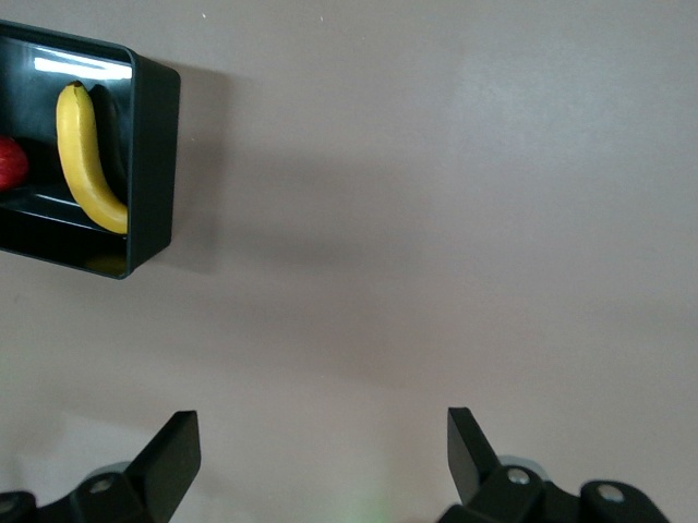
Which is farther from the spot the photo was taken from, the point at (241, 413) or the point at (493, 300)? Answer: point at (241, 413)
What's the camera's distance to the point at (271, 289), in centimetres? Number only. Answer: 55.6
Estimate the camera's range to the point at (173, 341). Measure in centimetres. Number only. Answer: 60.6
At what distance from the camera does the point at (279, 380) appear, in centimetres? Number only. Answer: 59.7
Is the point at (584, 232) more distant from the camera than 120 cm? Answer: No.
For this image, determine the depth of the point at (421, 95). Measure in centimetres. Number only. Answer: 45.7
